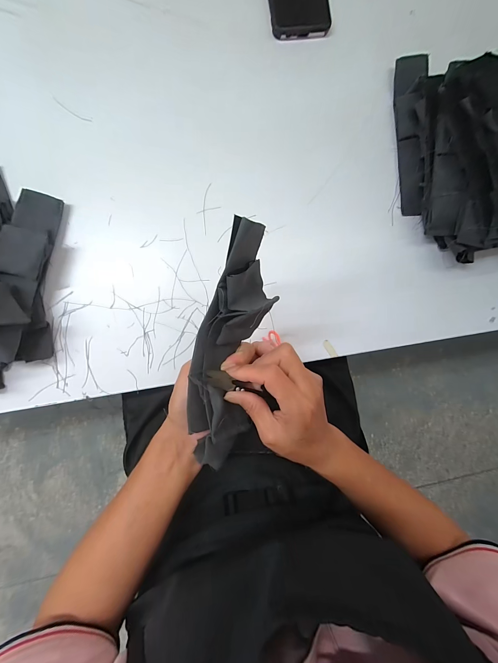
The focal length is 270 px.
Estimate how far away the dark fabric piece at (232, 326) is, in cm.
23.4
